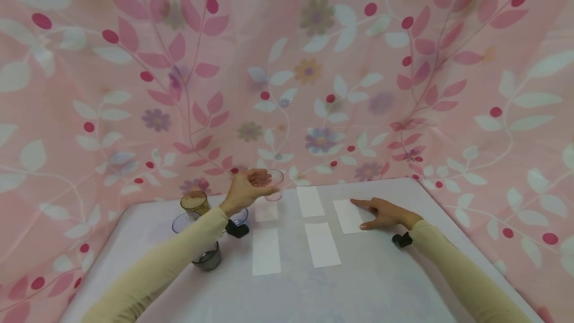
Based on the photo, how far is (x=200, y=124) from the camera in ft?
1.670

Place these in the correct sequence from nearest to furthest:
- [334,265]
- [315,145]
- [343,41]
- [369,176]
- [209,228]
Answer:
[209,228], [343,41], [334,265], [315,145], [369,176]

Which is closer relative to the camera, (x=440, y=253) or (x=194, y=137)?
(x=440, y=253)

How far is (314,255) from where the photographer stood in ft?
1.780

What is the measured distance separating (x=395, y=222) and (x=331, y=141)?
0.296 m

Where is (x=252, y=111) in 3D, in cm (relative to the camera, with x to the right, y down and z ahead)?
(-9.7, -14.8, 55.2)

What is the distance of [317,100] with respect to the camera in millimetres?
556

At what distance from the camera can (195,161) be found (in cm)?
60.5

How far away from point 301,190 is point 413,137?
1.346 feet

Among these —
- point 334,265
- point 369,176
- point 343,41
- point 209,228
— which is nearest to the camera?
point 209,228

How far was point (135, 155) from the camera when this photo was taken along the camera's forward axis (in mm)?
585

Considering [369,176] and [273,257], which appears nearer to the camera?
[273,257]

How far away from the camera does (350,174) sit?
2.404 ft

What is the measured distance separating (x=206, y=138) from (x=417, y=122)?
0.610 metres

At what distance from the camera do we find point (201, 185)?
0.688 meters

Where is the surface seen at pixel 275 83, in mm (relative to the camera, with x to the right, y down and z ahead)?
(-32, -213, 511)

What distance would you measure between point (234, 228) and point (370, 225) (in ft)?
1.231

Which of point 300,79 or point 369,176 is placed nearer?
point 300,79

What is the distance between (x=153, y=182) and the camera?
25.33 inches

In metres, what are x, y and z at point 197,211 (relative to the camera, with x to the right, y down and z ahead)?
(-0.272, 0.165, 0.626)

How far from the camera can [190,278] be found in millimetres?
501

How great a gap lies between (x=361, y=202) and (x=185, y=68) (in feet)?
2.062

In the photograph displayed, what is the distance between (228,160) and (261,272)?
35.4cm
